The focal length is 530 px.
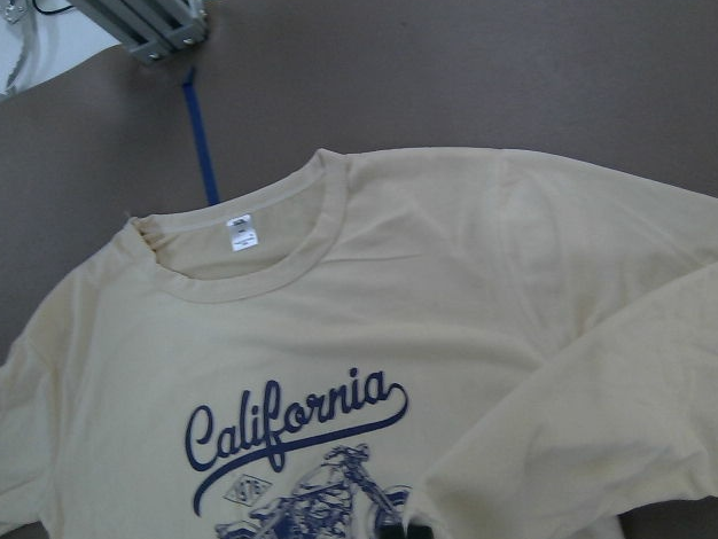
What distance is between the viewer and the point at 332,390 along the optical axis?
14.97 inches

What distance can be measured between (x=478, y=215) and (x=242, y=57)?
235 millimetres

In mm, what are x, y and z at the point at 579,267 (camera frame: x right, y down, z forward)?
(146, -1, 350)

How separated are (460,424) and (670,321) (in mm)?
140

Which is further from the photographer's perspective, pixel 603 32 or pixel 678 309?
pixel 603 32

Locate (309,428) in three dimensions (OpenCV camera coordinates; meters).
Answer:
(-0.036, 0.114, 0.381)

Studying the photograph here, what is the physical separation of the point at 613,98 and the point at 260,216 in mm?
266

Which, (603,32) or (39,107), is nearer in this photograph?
(603,32)

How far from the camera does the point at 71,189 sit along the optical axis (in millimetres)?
465

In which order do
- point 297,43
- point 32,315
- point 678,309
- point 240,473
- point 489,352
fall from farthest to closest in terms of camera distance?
point 32,315 > point 297,43 > point 240,473 > point 489,352 > point 678,309

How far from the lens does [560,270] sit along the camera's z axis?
0.352m

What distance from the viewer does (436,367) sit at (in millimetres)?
361

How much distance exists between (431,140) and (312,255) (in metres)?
0.122

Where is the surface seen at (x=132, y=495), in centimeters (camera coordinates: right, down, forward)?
(-17.6, 17.6, 41.1)

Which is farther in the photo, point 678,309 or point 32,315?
point 32,315

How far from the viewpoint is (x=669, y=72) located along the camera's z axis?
0.353 m

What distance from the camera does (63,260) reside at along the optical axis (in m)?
0.459

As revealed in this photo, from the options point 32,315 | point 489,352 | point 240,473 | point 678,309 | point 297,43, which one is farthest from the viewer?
point 32,315

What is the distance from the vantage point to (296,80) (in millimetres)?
422

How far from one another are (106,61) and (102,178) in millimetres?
107

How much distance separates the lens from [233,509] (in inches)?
15.39

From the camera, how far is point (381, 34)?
0.409m

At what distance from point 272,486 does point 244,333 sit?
0.114 metres
